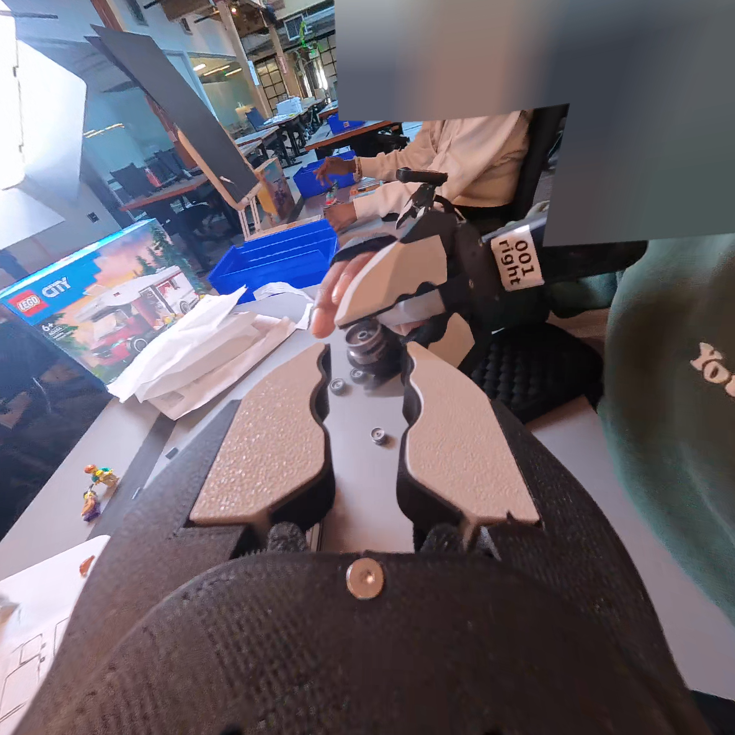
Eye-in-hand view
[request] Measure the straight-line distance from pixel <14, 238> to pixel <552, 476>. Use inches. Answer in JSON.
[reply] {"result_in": 30.4}
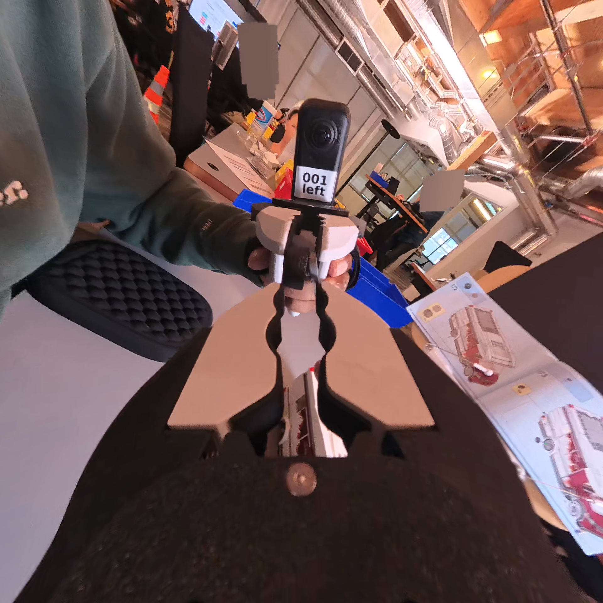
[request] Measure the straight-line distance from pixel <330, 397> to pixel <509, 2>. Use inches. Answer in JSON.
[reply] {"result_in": 189.7}
